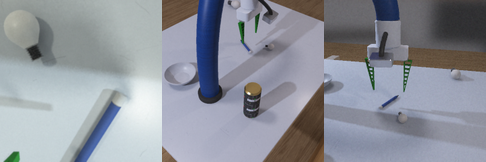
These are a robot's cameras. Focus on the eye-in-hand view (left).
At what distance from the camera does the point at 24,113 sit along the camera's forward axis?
198mm

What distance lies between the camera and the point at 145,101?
18.8cm

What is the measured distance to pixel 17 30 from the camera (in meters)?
0.153

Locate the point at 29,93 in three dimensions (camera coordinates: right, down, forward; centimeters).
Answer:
(-4.8, 1.2, 19.3)

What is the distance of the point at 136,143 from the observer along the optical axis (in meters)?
0.199

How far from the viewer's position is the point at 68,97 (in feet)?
0.628

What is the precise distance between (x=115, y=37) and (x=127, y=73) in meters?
0.034

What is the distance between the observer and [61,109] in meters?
0.195

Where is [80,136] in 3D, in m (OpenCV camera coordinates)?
(-0.001, 0.055, 0.201)

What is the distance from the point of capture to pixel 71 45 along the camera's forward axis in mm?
180

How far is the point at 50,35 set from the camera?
0.179m

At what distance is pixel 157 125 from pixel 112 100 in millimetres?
53

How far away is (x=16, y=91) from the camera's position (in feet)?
0.635

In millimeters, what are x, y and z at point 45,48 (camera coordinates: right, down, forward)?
(-31, -29, 182)

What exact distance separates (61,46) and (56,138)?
0.091 m
